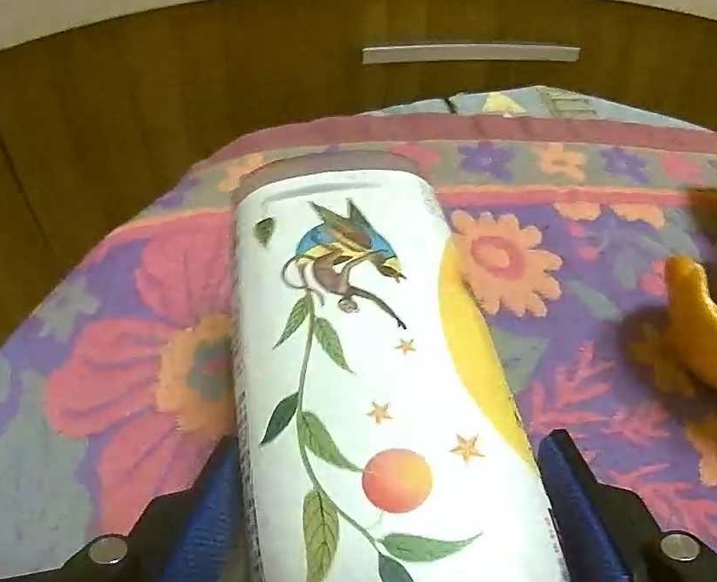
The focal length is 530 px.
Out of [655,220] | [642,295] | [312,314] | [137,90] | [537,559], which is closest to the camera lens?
[537,559]

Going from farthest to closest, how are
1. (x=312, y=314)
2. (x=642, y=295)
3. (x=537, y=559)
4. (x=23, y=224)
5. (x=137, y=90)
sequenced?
(x=23, y=224)
(x=137, y=90)
(x=642, y=295)
(x=312, y=314)
(x=537, y=559)

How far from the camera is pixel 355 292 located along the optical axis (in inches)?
4.46

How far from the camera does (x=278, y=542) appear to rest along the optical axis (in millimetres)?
87

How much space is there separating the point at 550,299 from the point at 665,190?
0.108 metres

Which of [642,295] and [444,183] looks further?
[444,183]

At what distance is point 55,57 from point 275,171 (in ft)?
0.649

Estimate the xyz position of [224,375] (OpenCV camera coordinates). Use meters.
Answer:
(-0.045, 0.028, 0.173)

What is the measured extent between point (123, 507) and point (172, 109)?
8.88 inches

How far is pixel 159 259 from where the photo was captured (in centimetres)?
20.8

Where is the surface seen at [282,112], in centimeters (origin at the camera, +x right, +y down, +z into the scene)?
(-4.6, -10.6, 30.4)

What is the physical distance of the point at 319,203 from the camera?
131 millimetres

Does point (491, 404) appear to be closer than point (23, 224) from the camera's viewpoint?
Yes

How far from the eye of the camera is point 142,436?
0.518ft

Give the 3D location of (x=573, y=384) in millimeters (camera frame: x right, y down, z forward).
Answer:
(72, 31, 167)

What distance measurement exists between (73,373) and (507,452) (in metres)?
0.153

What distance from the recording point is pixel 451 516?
0.084 meters

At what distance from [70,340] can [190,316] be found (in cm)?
5.0

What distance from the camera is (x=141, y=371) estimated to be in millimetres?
174

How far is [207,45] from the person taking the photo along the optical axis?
0.259 m

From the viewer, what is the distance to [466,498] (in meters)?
0.086

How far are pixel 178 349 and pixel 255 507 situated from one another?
3.86 inches

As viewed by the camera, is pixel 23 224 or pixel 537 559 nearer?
pixel 537 559
